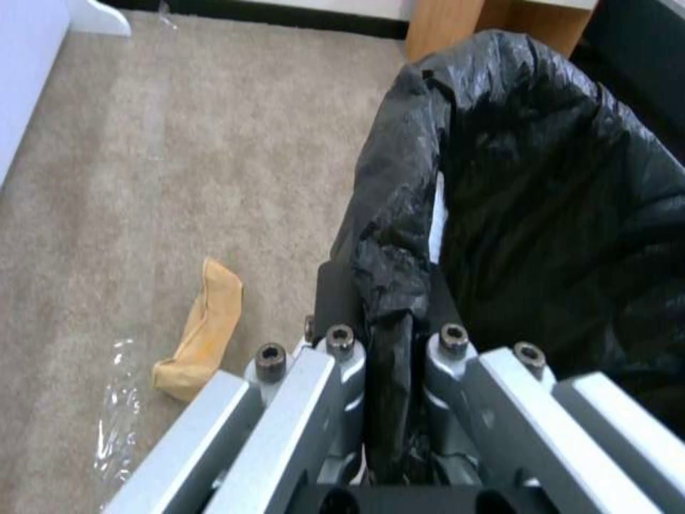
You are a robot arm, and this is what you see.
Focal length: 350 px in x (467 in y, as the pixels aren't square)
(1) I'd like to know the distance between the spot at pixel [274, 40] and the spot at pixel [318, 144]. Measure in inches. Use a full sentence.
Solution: The direct distance between the spot at pixel [274, 40] and the spot at pixel [318, 144] works out to 15.4 in.
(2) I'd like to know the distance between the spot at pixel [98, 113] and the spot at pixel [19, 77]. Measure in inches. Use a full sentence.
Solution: The direct distance between the spot at pixel [98, 113] and the spot at pixel [19, 77] works out to 5.2 in.
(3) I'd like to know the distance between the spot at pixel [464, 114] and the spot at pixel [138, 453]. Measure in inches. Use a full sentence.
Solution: The direct distance between the spot at pixel [464, 114] and the spot at pixel [138, 453] works out to 20.9 in.
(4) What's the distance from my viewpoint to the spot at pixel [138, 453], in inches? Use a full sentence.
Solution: From the viewpoint of this photo, the spot at pixel [138, 453] is 18.8 in away.
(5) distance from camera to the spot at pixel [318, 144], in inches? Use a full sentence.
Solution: The range from the camera to the spot at pixel [318, 144] is 35.1 in.
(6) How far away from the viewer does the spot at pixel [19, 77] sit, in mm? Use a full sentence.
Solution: From the lens, the spot at pixel [19, 77] is about 688 mm away.
